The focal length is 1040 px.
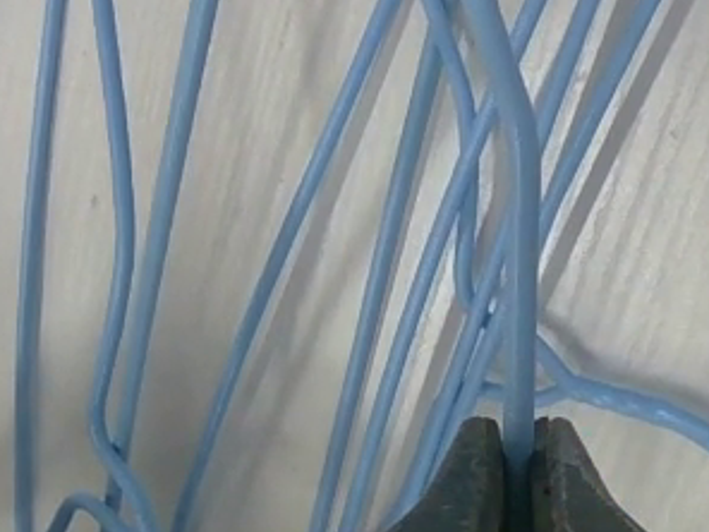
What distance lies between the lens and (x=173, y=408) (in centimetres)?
27.0

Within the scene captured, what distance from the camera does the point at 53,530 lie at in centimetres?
30.0

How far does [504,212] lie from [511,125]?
0.02m

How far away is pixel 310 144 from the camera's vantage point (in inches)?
9.32

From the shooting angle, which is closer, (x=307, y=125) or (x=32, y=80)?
(x=307, y=125)

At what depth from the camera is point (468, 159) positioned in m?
0.21

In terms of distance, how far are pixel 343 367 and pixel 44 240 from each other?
0.299 feet

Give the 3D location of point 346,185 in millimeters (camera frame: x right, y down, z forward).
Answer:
(-1, -18, 233)

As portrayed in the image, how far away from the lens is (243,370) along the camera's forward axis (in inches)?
10.10

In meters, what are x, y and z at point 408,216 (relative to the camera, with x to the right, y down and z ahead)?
(0.012, -0.011, 0.226)

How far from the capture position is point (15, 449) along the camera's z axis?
0.989 feet

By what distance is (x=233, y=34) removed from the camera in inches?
9.54

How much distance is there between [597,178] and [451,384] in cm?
5.7

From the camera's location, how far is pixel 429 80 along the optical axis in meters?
0.22

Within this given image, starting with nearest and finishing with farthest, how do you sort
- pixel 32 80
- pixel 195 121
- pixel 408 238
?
1. pixel 408 238
2. pixel 195 121
3. pixel 32 80

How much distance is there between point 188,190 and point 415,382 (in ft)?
0.24

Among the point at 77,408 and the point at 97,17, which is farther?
the point at 77,408

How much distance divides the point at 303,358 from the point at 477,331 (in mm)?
46

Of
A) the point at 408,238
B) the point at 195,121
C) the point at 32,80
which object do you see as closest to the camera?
the point at 408,238

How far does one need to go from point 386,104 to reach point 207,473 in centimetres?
10.6

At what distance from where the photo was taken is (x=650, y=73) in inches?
7.65

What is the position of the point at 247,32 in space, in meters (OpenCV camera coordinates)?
(-0.022, -0.052, 0.240)

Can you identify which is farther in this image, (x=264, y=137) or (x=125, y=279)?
(x=125, y=279)
